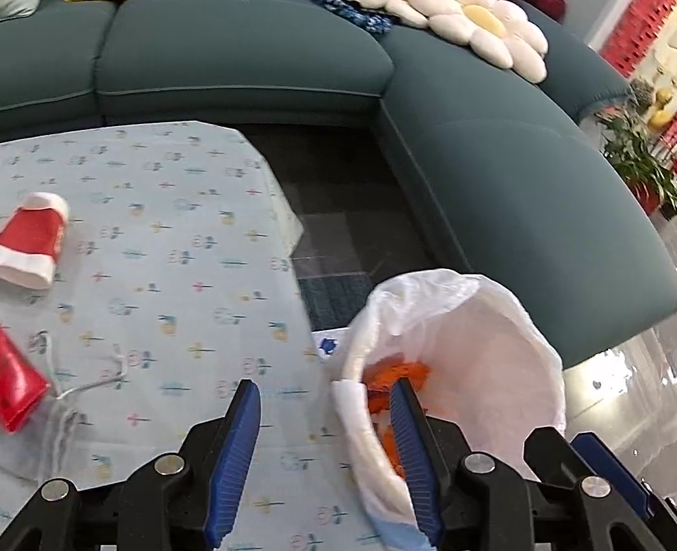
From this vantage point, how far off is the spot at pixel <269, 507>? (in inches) 10
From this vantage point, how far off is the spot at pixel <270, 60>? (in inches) 31
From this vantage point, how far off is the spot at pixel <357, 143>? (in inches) 51
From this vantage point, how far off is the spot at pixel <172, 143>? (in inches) 17
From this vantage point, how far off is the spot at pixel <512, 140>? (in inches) 31
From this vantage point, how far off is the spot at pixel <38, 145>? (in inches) 15
